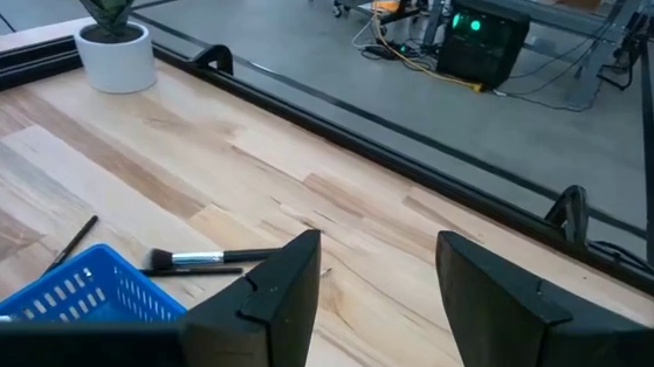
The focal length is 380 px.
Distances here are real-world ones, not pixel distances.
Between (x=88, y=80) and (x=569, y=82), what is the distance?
3.307 meters

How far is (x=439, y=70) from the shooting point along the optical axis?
2.819m

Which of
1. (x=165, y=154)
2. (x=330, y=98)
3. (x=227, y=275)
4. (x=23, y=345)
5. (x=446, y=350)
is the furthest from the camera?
(x=330, y=98)

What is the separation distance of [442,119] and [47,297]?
2280 mm

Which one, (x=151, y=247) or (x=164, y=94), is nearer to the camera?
(x=151, y=247)

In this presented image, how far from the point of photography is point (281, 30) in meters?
3.135

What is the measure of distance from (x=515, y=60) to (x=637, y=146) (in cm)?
95.3

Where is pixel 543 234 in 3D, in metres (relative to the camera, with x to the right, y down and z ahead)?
(0.255, 0.060, 0.434)

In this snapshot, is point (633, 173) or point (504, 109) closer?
point (633, 173)

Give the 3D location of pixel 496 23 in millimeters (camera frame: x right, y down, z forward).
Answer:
(1135, -1067, 2469)

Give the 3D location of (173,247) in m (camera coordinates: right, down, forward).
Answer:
(-0.152, 0.063, 0.385)

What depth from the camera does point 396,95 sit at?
8.176 feet

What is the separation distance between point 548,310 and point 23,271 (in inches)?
16.71

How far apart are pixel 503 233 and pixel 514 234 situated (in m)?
0.013

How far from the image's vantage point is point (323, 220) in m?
0.431

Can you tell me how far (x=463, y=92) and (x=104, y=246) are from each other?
2666 millimetres

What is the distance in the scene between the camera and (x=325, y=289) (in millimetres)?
366

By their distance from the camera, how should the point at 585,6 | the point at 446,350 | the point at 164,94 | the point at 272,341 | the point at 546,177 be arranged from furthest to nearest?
the point at 585,6, the point at 546,177, the point at 164,94, the point at 446,350, the point at 272,341

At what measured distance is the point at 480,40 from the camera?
2.571 meters

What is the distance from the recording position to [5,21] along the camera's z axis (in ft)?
8.527

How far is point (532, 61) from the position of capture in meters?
3.144

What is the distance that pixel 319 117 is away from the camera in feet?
1.837

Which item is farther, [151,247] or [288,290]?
[151,247]
